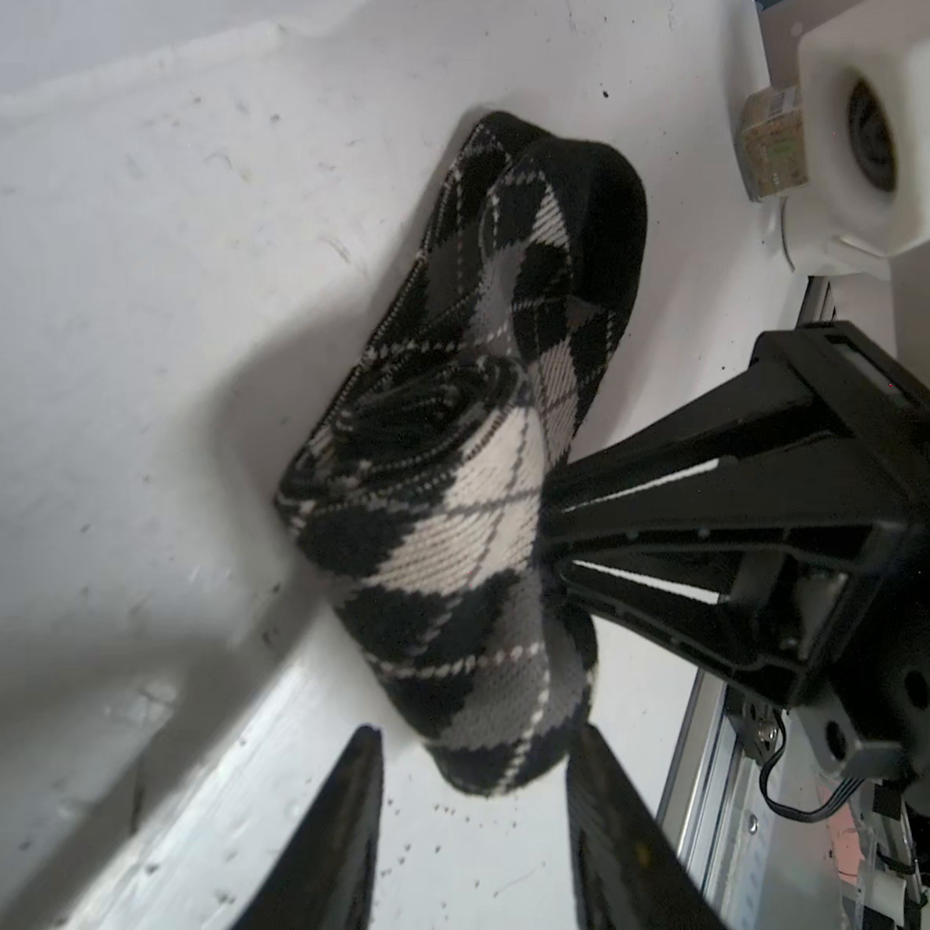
Q: how far up or down should you move the gripper, in its own frame, to line up on the fabric seen at 407,503?
A: 3.9 centimeters up.
Q: To grab the fabric seen at 407,503, do I steer left or right?
A: Left.
Q: Measured only along the gripper's pointing direction, how far away from the fingertips is the fabric seen at 407,503?
A: Approximately 1.6 centimeters.
